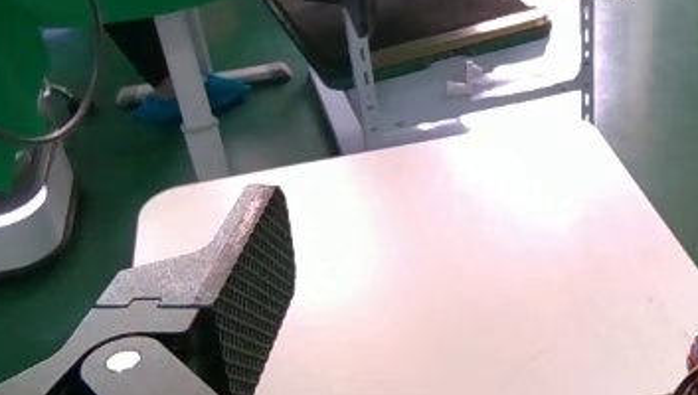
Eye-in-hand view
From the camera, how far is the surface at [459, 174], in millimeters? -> 1033 mm.
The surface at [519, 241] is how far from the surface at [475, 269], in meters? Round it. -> 0.06 m.
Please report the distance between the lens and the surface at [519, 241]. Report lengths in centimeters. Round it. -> 92 cm.
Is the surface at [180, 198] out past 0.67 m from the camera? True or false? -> True.
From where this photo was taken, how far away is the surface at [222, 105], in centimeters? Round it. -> 242 cm.
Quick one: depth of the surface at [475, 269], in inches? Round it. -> 35 in.
